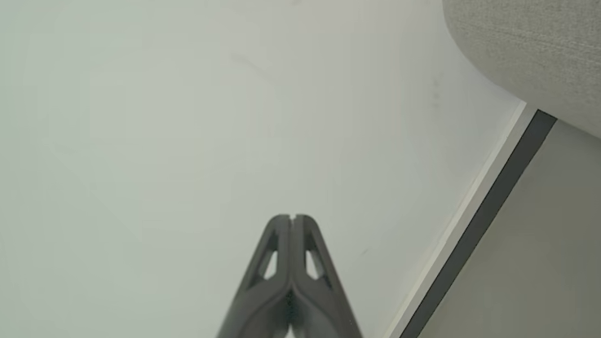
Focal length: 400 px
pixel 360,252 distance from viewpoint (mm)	682
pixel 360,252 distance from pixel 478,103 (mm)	301
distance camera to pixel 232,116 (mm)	564
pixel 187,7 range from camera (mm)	505
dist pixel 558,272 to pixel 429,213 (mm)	203
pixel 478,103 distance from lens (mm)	600
